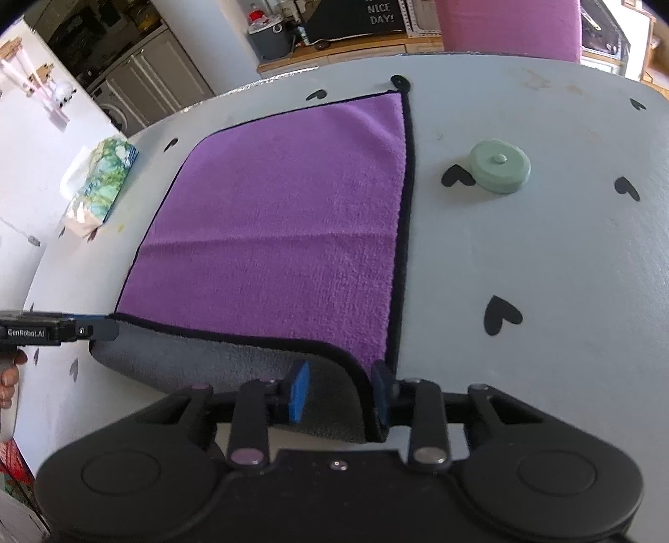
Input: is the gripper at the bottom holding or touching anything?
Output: its jaws are at the folded-up grey edge of the purple cloth, and they seem to be touching or gripping it.
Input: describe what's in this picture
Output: a purple cloth with a dark border and a grey underside is being folded on a pale table with black hearts, with a gripper at the bottom, another at the left, a small green round object and a soft plastic packet nearby.
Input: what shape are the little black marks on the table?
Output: hearts
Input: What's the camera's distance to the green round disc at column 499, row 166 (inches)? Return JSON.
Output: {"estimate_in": 7.9}
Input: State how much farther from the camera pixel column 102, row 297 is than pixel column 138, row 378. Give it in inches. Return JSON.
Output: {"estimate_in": 3.6}
